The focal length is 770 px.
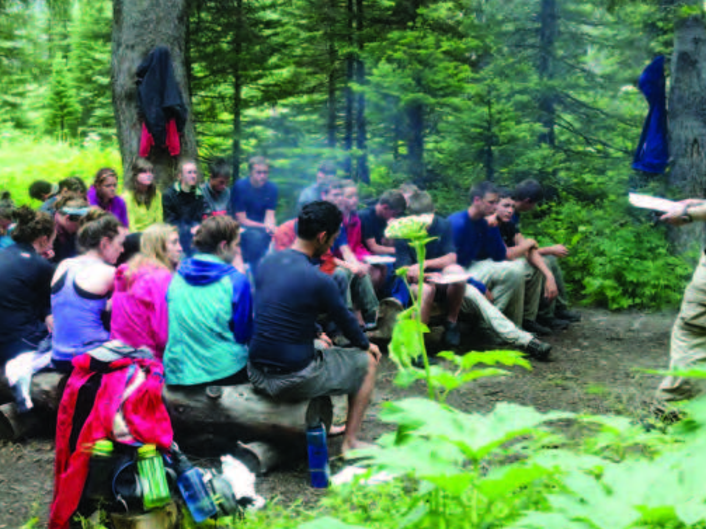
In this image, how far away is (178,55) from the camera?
339 inches

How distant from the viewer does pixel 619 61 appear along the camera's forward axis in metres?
15.7

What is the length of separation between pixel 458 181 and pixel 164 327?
23.1 feet

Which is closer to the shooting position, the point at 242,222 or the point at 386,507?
the point at 386,507

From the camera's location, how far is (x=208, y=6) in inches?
465

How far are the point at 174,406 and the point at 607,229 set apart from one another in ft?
23.0

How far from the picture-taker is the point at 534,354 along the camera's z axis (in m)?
7.20

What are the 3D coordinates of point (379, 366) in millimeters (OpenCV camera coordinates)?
(237, 925, 7004)

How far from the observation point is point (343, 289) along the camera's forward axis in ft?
23.3

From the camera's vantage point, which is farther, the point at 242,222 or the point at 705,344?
the point at 242,222

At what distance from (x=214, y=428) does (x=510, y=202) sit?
3.95 m

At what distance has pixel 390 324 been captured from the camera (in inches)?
291

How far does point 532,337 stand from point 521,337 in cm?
11

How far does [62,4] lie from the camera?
37.7ft

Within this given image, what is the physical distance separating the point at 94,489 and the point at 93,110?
15.6 metres

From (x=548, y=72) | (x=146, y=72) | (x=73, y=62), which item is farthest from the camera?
(x=73, y=62)

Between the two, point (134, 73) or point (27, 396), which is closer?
point (27, 396)

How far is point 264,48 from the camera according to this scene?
11.9 meters

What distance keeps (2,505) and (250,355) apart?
1747 mm

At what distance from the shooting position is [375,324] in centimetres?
746

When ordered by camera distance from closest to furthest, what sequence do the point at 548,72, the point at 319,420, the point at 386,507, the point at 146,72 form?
the point at 386,507 → the point at 319,420 → the point at 146,72 → the point at 548,72

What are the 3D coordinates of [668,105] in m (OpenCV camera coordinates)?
(3.78, -1.90, 9.58)

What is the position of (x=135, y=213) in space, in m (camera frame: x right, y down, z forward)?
(-2.29, -0.53, 8.03)
